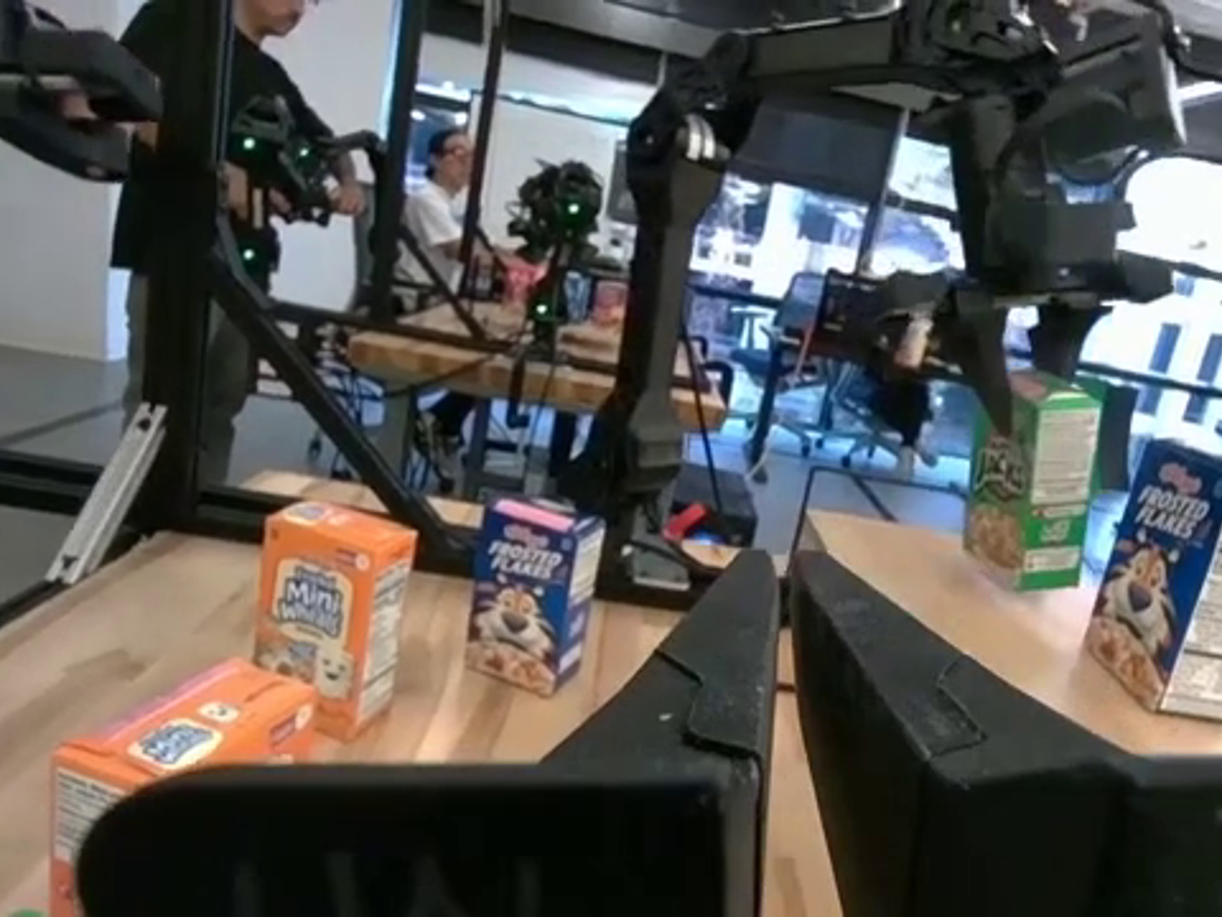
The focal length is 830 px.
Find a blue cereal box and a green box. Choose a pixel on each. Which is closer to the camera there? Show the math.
Blue cereal box: at (1215, 520), depth ~ 37.1 cm
Green box: at (1034, 469), depth ~ 50.3 cm
Comparison: 37.1 < 50.3
Answer: blue cereal box
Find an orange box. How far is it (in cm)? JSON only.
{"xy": [235, 717], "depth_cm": 29.3}
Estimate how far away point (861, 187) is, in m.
4.59
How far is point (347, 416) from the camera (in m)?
0.69
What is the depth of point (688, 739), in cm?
6.1
